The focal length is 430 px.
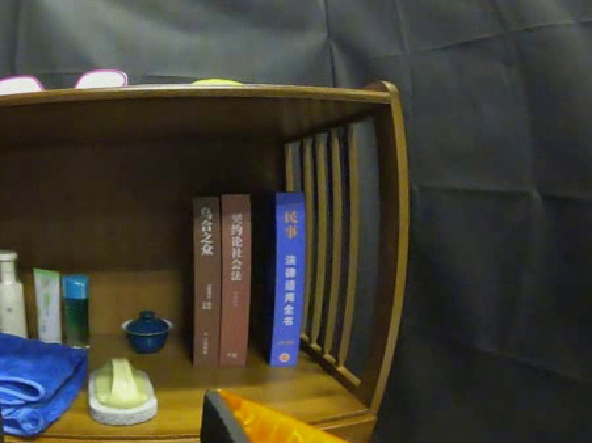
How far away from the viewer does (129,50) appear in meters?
0.957

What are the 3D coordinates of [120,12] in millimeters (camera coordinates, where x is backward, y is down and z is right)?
(-957, -653, -407)

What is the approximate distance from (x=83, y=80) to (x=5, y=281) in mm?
651

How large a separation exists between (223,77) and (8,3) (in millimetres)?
646

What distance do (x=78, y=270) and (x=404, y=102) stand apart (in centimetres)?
89.6

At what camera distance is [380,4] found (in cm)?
110.2

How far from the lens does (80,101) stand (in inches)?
13.18

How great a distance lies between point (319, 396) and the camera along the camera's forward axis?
491mm

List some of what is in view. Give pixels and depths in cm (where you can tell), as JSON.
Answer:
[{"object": "hutch", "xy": [129, 113]}, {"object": "teal bottle", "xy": [75, 308], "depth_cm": 54.2}, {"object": "white pump bottle", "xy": [9, 292], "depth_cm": 50.3}, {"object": "small dark blue lidded pot", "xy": [148, 332], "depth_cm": 57.5}, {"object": "white dish", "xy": [121, 393], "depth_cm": 38.6}]

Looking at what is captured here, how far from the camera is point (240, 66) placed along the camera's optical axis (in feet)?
3.550

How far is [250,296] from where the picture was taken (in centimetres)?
57.6

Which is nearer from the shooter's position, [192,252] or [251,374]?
[251,374]

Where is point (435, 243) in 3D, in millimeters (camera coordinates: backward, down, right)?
(-1003, 55, 345)

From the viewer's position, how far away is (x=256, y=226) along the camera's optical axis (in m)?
0.643

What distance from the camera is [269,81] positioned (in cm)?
111.4

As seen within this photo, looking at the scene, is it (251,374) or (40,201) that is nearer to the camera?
(251,374)

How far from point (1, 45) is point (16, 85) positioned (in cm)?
16.0

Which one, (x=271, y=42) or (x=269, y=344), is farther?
(x=271, y=42)
